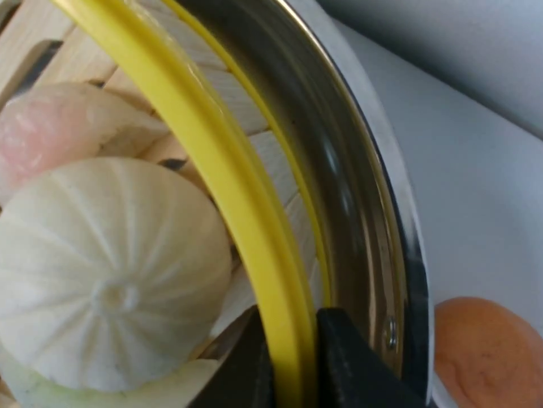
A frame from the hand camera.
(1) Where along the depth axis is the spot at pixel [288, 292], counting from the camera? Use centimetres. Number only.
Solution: 9
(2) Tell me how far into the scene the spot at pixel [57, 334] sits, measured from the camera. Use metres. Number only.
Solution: 0.10
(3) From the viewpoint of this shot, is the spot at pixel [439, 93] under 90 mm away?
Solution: No
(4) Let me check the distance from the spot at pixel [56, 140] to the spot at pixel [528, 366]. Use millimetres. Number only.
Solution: 139
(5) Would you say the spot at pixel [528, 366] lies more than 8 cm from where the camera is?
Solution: Yes
